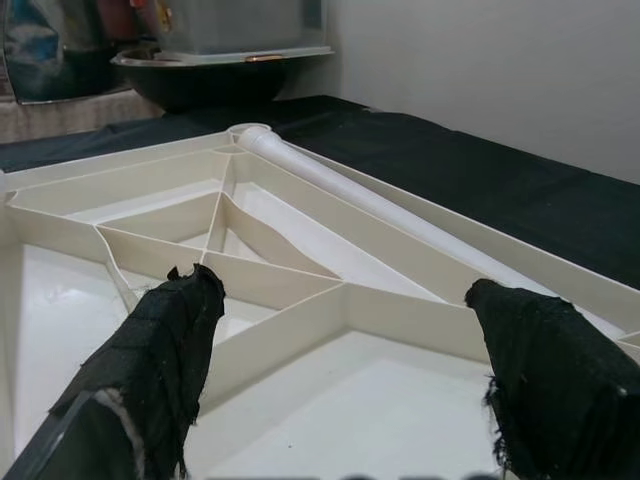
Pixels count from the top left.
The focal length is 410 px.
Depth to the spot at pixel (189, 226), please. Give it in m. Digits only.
0.347

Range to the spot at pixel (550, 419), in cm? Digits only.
7.1

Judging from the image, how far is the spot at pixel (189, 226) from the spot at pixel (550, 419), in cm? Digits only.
31.9

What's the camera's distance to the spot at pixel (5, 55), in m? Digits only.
0.851

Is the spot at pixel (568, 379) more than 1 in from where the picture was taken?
Yes

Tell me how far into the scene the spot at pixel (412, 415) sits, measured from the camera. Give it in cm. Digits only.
20.6

